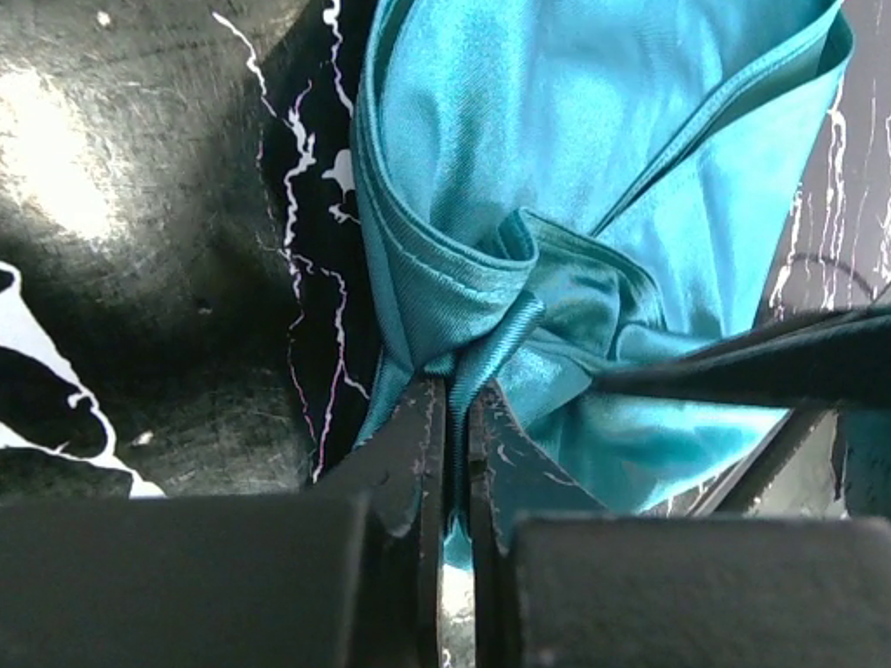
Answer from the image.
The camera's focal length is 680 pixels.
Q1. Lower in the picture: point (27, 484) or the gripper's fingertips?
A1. In the picture, point (27, 484) appears lower than the gripper's fingertips.

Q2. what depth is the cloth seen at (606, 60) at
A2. Somewhere near 18.5 cm.

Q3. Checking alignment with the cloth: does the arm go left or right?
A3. Right, no doubt.

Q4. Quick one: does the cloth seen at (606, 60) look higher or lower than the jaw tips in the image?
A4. In the image, the cloth seen at (606, 60) appears higher than the jaw tips.

